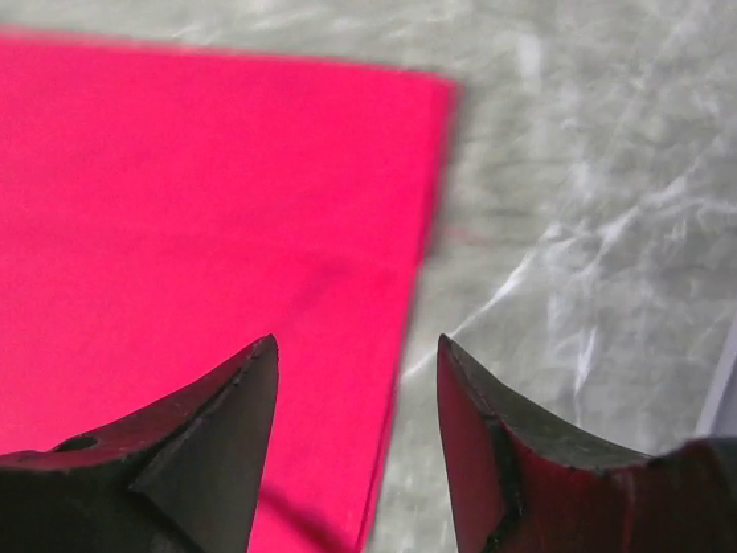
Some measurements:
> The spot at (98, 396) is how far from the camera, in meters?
about 0.279 m
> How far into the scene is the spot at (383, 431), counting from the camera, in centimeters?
about 26.3 cm
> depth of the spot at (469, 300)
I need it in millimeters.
about 242 mm
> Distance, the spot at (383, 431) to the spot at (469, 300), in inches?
about 3.2 in
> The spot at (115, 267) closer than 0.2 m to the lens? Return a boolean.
false
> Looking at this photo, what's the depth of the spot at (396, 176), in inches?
about 9.1 in
